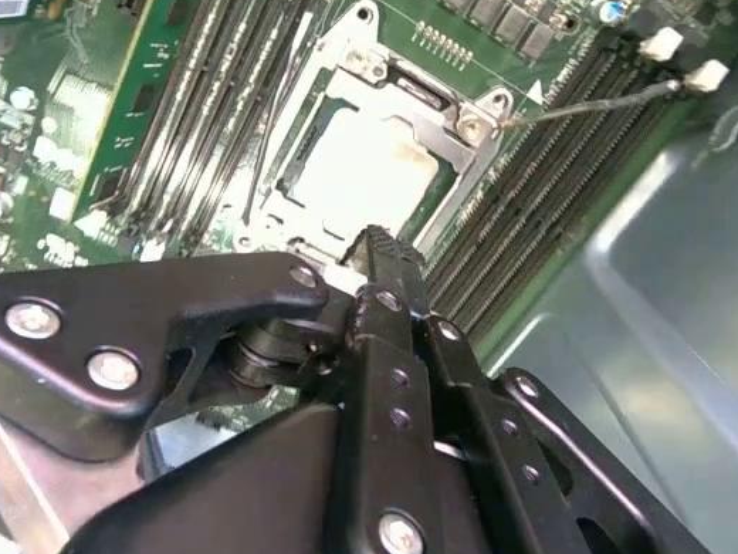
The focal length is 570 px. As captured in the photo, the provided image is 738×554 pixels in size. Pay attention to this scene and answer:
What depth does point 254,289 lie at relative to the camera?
0.100 m

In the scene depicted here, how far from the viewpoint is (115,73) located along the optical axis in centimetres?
19.4

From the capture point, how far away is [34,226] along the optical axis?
21.8cm

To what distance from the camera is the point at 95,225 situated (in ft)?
0.652

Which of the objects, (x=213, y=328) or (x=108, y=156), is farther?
(x=108, y=156)

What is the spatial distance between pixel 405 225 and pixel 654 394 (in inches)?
4.02

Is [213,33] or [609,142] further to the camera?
[609,142]

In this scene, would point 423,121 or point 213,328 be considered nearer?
point 213,328

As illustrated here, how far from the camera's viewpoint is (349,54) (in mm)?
191

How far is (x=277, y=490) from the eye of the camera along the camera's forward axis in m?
0.067

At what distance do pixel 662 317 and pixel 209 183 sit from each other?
0.535ft

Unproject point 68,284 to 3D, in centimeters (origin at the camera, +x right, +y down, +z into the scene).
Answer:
(-4.2, 0.1, 7.6)

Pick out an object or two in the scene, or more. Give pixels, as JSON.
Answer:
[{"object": "thin wire lever", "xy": [586, 104]}]

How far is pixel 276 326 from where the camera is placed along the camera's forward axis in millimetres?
106

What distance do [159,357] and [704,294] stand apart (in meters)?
0.162

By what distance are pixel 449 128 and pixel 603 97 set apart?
0.055 m

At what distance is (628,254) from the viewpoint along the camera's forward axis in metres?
0.209

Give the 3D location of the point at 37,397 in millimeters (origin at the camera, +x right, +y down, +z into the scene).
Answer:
(-38, 14, 62)
